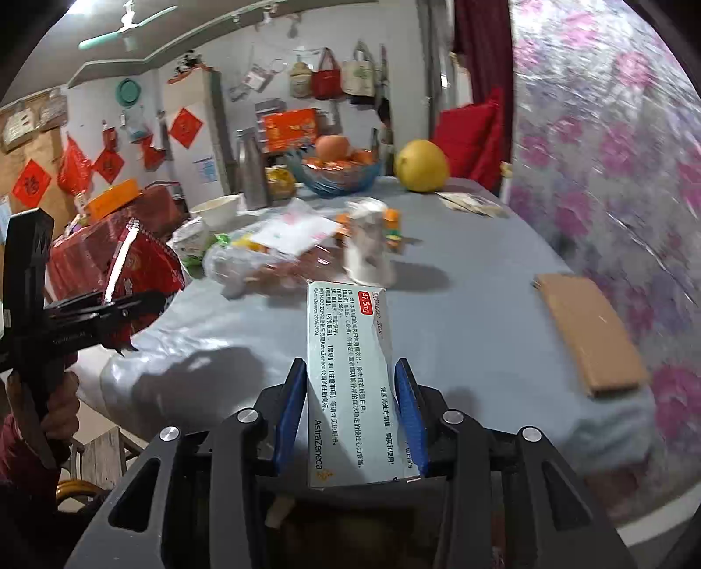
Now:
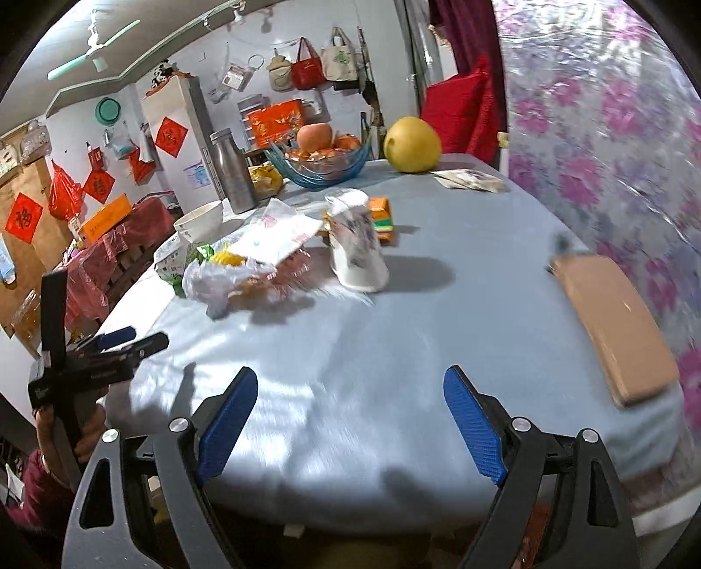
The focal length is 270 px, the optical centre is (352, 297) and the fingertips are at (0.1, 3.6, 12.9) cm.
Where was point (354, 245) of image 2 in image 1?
[368, 247]
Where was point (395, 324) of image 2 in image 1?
[398, 319]
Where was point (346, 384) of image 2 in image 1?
[350, 367]
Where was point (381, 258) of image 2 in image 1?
[390, 261]
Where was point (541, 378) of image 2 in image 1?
[523, 374]
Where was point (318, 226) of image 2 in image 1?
[335, 228]
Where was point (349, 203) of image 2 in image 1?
[370, 209]
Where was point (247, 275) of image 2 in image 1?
[267, 262]
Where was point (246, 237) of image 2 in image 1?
[267, 230]
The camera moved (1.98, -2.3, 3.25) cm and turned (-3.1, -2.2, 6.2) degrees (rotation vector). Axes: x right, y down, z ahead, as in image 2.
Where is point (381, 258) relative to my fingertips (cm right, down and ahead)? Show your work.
Same point in image 1: (390, 261)
Lens distortion: small
Without the rotation = (390, 261) rotated by (3.1, 2.2, -6.2) degrees = (396, 241)
Shift in y = 241 - 258 = -17 px
Pixels from centre = 241 - 297 = -56 px
Depth = (focal length * move down - pixels from centre * move ahead) / shift = (270 * (-2.3) - (-56) * 3.25) / (-17) = (-621 - (-182)) / (-17) = -439 / (-17) = 25.8 cm
Right of the camera = (x - centre x) * depth / focal length = (381 - 352) * 25.8 / 270 = 2.8 cm
Down from the camera = (y - centre y) * depth / focal length = (258 - 297) * 25.8 / 270 = -3.7 cm
From the fingertips = (right, down, depth) - fingertips = (2.8, -3.7, 25.8) - (0.1, 3.6, 12.9) = (2.7, -7.3, 12.9) cm
Is that point where the fingertips would close? no
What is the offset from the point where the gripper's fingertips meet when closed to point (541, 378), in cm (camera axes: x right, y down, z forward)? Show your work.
Same point in image 1: (523, 374)
Lens distortion: too large to triangulate
Depth by eye: about 15.1 cm
Right of the camera: about 13.5 cm
Down from the camera: about 5.8 cm
From the fingertips = (right, down, depth) - fingertips = (13.5, 5.8, 15.1) - (0.1, 3.6, 12.9) = (13.4, 2.2, 2.2) cm
Is that point where the fingertips would close? no
